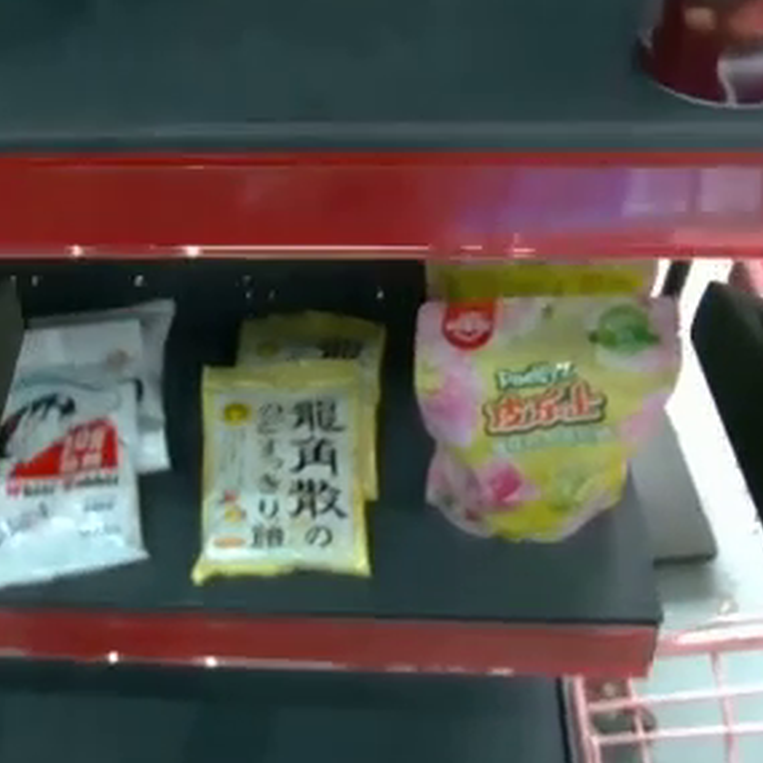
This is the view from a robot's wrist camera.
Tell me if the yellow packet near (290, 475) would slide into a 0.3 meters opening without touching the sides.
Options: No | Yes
Yes
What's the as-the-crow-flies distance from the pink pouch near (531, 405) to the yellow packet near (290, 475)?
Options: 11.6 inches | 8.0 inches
8.0 inches
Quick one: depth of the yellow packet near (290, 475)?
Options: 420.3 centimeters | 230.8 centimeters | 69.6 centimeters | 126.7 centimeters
69.6 centimeters
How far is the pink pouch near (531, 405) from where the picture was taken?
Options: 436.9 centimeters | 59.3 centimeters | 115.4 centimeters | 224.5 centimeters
59.3 centimeters
